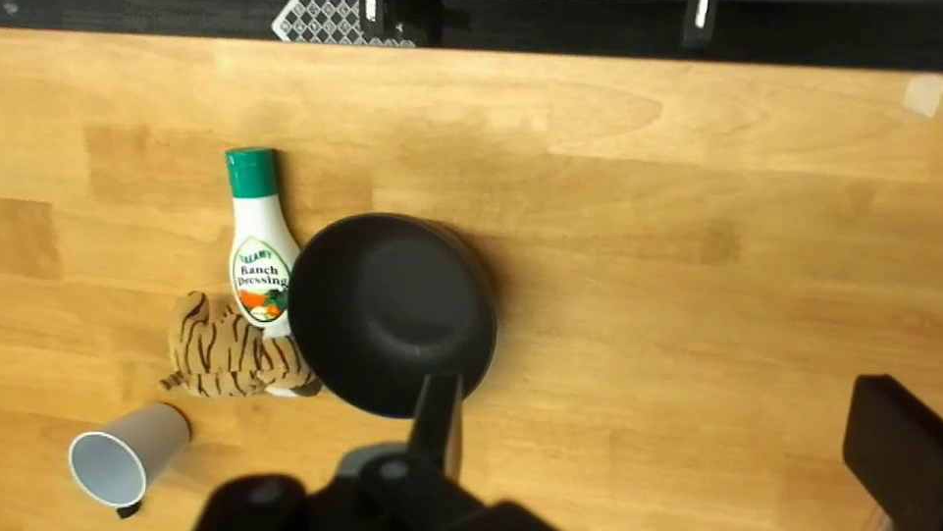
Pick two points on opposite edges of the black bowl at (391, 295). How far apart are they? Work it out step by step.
Real span ≈ 16.3 cm
Edges: (299, 347), (484, 276)
Span in pixels = √((484 - 299)² + (347 - 276)²) = 198 px
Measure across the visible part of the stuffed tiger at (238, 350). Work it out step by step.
Real span ≈ 11.1 cm
Edges: (168, 338), (303, 362)
Span in pixels = √((303 - 168)² + (362 - 338)²) = 137 px
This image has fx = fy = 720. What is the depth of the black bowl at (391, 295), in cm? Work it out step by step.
Depth = focal length × real span / span in pixels = 720 × 16.3 / 198 = 59.3 cm
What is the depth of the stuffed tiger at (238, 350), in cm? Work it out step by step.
Depth = focal length × real span / span in pixels = 720 × 11.1 / 137 = 58.3 cm
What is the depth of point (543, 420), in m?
0.635
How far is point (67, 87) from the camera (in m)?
0.623
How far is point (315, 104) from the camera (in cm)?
58.0
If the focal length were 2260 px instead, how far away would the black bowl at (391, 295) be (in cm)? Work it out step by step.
Depth = focal length × real span / span in pixels = 2260 × 16.3 / 198 = 186.1 cm
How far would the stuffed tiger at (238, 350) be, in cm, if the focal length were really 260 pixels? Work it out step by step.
Depth = focal length × real span / span in pixels = 260 × 11.1 / 137 = 21.1 cm
